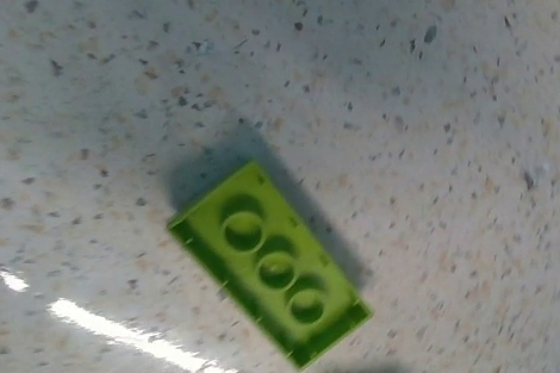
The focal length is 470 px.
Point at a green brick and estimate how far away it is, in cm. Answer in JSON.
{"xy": [243, 231], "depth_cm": 13.8}
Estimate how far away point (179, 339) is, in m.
0.15
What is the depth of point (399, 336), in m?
0.17
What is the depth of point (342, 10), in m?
0.14
